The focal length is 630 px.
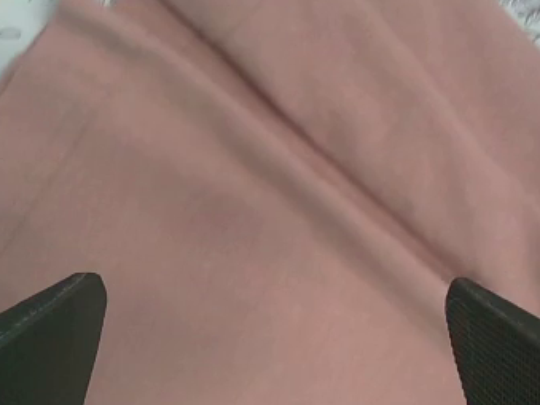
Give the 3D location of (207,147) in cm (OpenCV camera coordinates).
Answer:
(-2.1, -1.9, 21.2)

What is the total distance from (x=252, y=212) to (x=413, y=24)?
0.089 metres

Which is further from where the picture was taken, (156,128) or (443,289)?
(443,289)

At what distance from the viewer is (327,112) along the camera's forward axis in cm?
22.1

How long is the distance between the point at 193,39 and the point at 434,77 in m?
0.089

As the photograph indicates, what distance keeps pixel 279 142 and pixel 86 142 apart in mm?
64

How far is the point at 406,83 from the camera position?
0.226 metres

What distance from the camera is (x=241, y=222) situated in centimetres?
21.8

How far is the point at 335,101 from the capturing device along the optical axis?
0.221 meters

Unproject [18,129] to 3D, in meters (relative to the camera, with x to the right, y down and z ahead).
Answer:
(-0.079, -0.023, 0.198)

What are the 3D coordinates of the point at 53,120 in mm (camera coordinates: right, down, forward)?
(-69, -26, 200)

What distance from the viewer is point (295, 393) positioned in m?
0.230

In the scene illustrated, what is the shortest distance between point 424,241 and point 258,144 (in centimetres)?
7.4

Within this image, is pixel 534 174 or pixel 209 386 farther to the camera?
pixel 534 174

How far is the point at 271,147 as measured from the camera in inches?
8.51

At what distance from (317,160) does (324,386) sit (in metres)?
0.084

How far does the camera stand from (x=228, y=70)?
0.211 meters

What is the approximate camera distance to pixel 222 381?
0.222m

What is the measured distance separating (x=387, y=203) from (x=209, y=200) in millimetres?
66

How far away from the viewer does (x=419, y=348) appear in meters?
0.240

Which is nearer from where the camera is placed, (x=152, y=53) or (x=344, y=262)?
(x=152, y=53)
